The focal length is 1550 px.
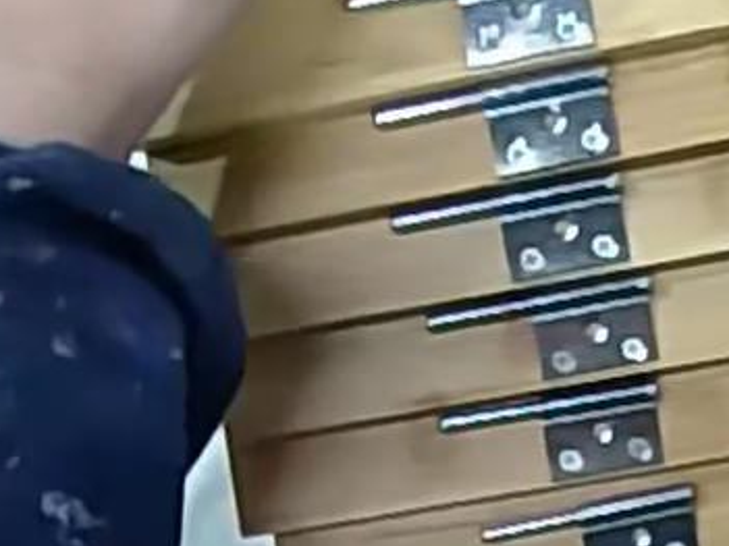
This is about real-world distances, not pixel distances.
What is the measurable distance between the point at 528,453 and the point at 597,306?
0.044m

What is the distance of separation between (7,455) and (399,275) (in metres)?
0.122

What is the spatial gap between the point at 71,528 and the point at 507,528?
14.1 centimetres

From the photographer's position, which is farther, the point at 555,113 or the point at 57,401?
the point at 555,113

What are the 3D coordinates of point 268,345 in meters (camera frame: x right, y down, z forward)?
(-0.024, 0.019, 0.400)

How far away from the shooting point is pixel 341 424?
15.83 inches

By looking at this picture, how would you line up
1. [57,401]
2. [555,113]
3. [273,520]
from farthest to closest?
[273,520] → [555,113] → [57,401]

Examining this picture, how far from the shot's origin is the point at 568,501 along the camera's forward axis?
15.78 inches

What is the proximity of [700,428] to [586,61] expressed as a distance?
101 mm

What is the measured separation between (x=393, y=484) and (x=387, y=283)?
0.057 m

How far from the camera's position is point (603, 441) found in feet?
1.302

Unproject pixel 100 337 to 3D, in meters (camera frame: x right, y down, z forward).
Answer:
(-0.050, 0.013, 0.306)

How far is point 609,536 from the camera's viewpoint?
0.407 m

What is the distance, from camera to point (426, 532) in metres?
0.414

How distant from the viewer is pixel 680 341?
1.270ft

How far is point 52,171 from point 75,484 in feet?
0.236

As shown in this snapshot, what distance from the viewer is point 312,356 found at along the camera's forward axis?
1.310 ft

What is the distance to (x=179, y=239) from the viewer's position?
0.986 feet

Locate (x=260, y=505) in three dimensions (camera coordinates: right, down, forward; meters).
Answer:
(-0.027, 0.062, 0.414)

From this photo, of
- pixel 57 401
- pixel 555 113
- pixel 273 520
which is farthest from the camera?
pixel 273 520

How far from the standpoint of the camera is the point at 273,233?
0.383 meters

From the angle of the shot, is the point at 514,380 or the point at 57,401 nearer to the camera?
the point at 57,401

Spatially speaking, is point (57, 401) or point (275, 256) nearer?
point (57, 401)
